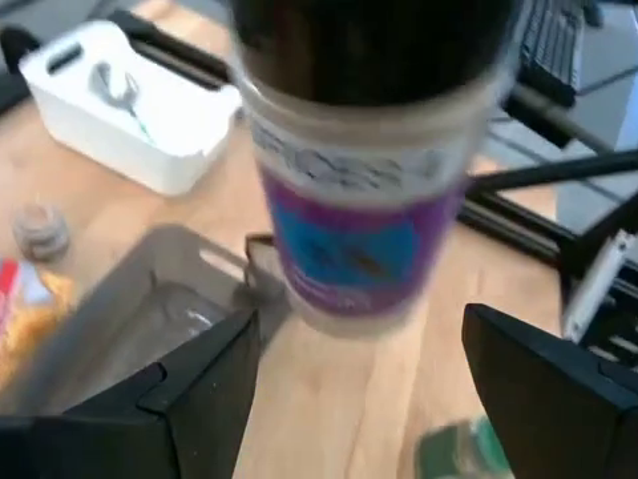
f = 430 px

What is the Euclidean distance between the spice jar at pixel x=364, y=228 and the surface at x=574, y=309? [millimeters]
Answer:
578 mm
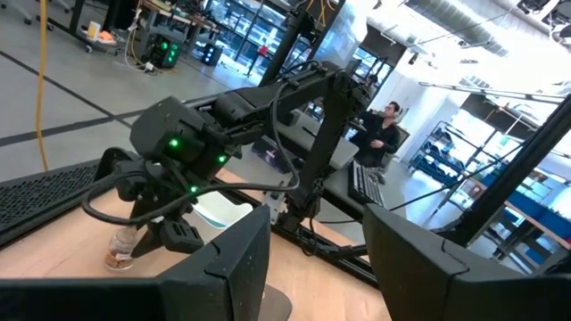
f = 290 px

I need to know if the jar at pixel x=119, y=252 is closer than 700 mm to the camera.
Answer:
Yes.
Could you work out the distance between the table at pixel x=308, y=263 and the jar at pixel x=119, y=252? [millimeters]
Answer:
That's roughly 412 mm.
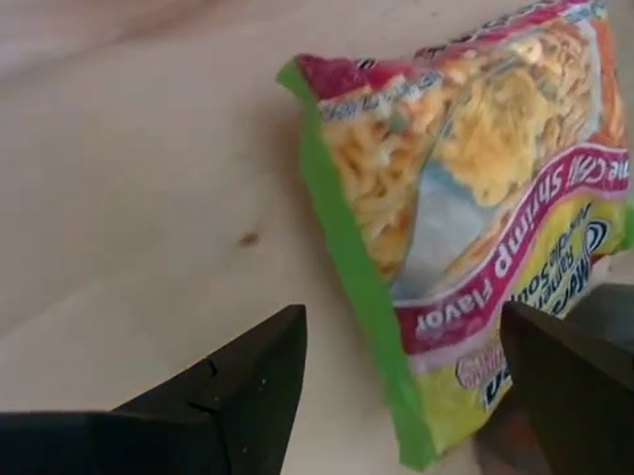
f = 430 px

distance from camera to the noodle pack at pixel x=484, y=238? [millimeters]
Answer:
104 mm.
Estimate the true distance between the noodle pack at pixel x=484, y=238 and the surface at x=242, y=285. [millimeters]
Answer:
Roughly 65 mm in a straight line.
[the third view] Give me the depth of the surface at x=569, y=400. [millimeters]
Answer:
It's roughly 72 mm from the lens.
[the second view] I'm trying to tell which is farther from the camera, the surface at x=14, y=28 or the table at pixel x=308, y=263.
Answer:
The surface at x=14, y=28 is the farther one.
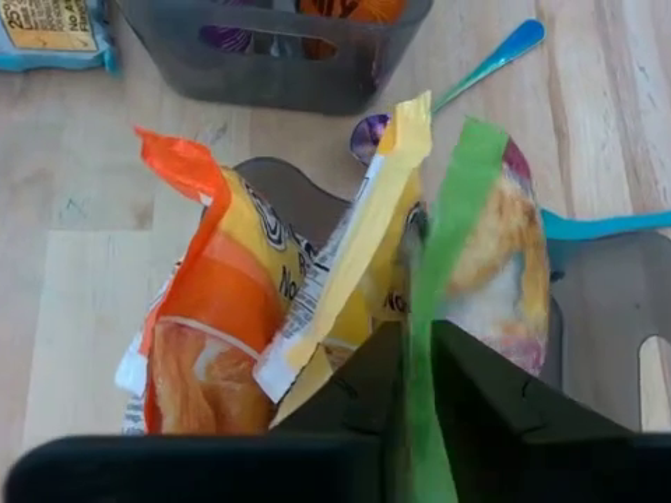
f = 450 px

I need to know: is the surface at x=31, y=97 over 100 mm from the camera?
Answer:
Yes.
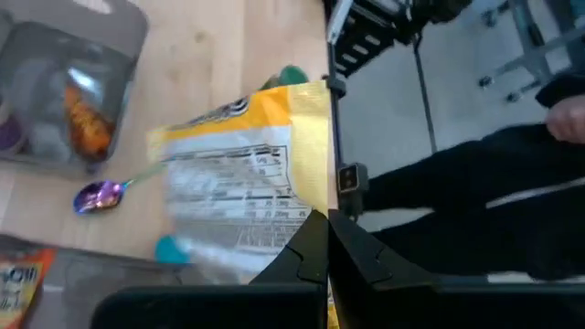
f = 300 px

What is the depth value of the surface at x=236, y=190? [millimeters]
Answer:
135 mm from the camera.
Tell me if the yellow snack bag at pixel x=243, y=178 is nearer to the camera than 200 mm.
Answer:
Yes.
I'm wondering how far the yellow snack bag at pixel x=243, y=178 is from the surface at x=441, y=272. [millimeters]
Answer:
Looks like 1041 mm.
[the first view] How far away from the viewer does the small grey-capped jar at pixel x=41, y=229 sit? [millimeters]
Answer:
Looks like 365 mm.
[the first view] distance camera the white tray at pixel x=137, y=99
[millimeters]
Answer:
About 533 mm from the camera.
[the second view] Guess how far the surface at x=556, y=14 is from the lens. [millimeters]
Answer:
I'd say 3125 mm.
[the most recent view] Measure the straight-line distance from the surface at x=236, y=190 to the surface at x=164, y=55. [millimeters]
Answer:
It comes to 366 mm.
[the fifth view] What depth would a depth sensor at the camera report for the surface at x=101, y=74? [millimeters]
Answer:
It's roughly 364 mm from the lens.
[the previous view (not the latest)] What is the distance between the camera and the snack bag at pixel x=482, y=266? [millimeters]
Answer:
Roughly 112 mm.
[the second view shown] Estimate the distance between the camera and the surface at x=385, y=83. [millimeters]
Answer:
The camera is 5149 mm from the surface at x=385, y=83.
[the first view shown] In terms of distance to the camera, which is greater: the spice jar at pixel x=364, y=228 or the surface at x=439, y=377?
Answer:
The surface at x=439, y=377 lies farther out.
